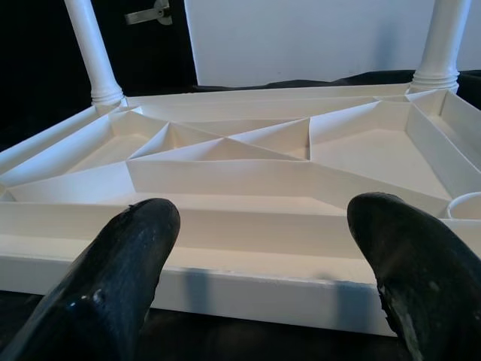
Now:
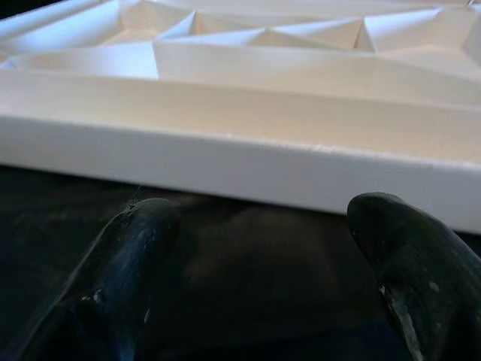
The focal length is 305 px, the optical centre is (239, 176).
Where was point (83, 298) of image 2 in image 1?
on the gripper
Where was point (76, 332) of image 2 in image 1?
on the gripper
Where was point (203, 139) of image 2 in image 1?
hidden
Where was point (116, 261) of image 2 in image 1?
on the gripper
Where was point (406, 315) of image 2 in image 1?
on the gripper
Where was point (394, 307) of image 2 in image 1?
on the gripper
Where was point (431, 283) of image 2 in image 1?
on the gripper
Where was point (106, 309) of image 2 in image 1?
on the gripper
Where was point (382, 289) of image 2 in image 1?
on the gripper
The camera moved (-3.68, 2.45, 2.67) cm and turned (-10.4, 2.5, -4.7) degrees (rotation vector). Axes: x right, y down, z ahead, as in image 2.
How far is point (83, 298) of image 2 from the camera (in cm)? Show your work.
Same point in image 1: it moves with the camera, so can't triangulate
Depth ≈ 5.5 cm
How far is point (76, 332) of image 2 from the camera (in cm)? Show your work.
Same point in image 1: it moves with the camera, so can't triangulate
Depth ≈ 5.5 cm
